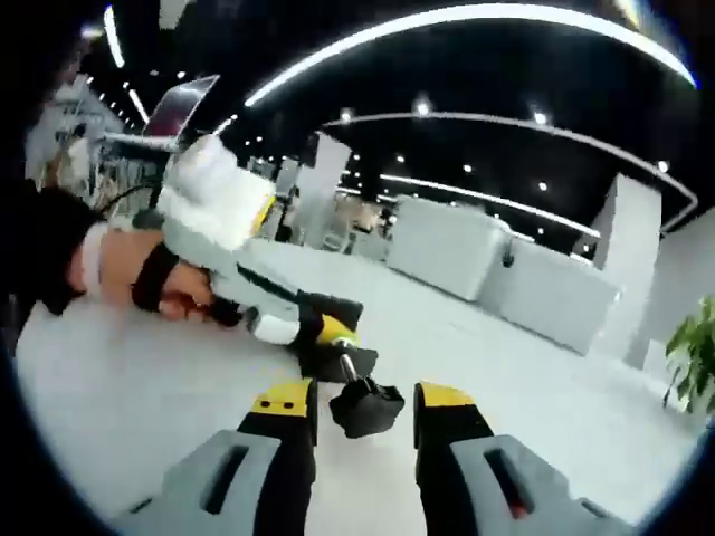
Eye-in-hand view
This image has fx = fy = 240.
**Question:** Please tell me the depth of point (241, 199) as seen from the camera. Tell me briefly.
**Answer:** 12.6 centimetres, roughly.

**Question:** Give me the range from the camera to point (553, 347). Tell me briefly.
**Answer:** Roughly 44.9 centimetres.

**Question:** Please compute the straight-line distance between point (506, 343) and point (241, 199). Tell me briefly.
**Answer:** It's about 48.0 centimetres.

